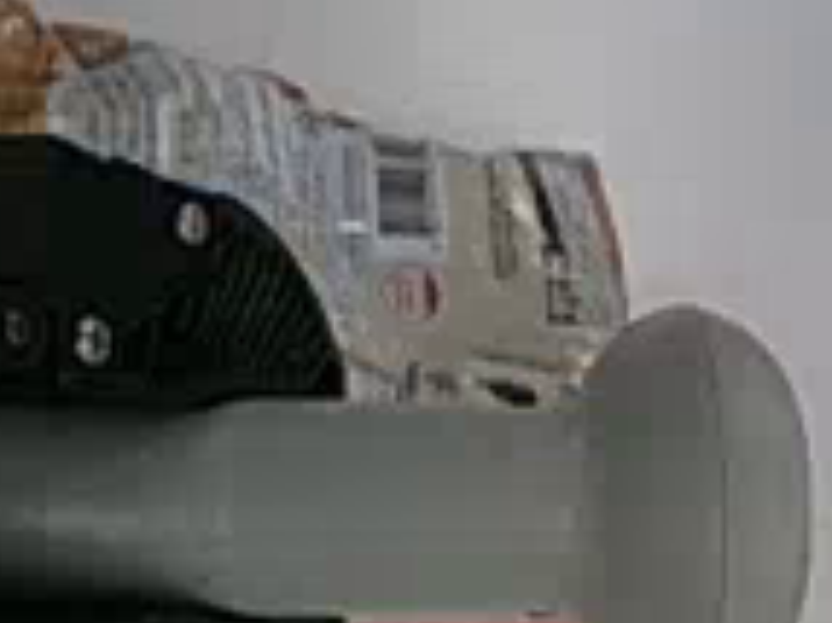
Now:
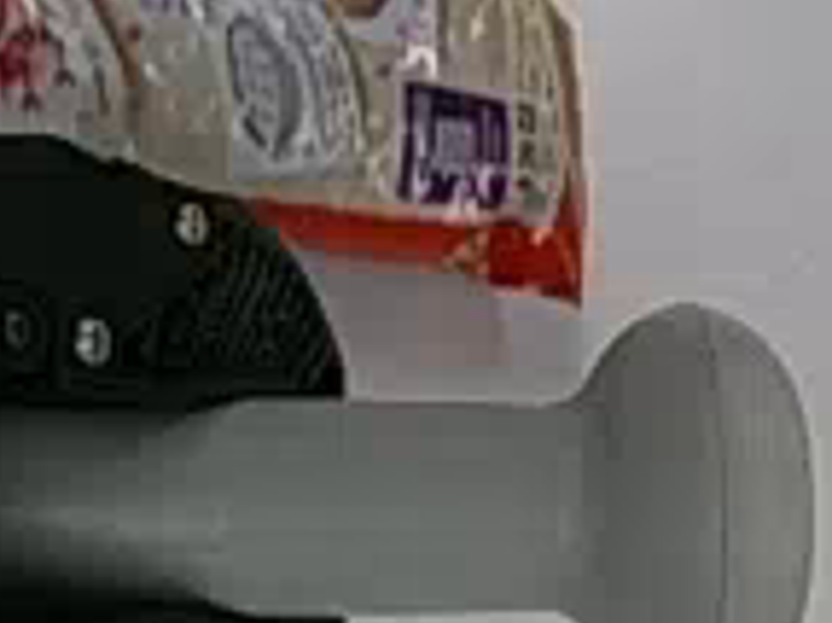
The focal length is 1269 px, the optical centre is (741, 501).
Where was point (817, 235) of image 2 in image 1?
out of view
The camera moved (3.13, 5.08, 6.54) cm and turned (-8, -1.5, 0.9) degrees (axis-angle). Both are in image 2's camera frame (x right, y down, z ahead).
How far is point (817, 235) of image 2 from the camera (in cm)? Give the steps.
Same point in image 1: out of view, so can't triangulate
Estimated depth ≈ 44.3 cm
